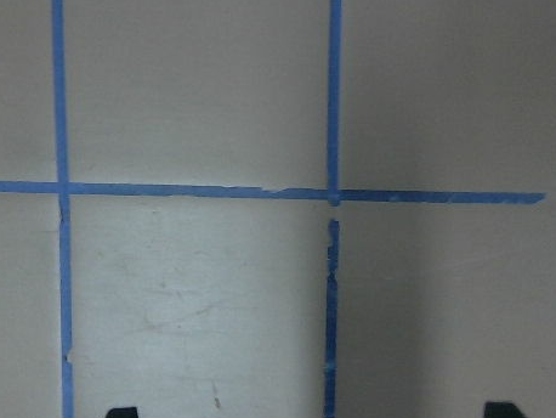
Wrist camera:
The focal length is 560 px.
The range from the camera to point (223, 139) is nineteen inches.
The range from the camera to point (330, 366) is twenty inches.
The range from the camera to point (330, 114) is nineteen inches.
